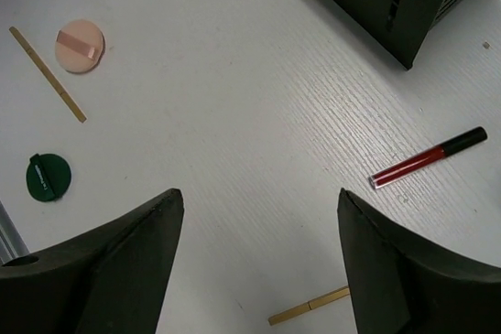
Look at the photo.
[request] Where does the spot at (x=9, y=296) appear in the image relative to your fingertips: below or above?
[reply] below
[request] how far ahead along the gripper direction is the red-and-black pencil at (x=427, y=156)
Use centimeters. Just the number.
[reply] 11.7
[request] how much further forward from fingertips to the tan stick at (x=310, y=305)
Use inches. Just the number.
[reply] 0.7
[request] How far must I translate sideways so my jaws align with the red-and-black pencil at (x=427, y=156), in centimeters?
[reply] 13.8 to the right
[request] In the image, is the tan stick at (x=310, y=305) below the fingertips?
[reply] yes
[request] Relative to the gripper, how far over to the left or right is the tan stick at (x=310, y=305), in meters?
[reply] 0.037 to the right
